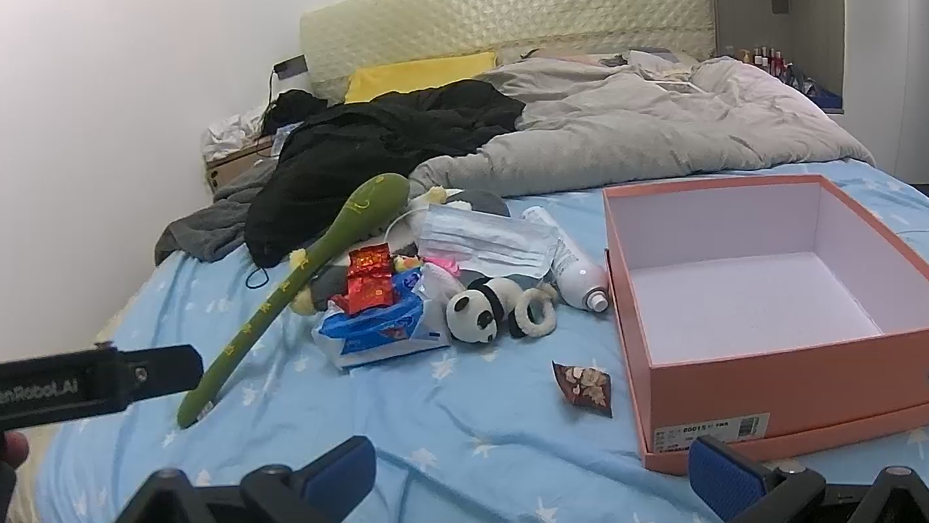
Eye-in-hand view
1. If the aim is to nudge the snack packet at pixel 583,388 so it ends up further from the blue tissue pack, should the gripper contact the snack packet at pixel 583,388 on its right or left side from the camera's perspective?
left
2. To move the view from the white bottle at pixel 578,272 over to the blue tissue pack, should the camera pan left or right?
left
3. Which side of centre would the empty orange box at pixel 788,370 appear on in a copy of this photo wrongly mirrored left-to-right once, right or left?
left
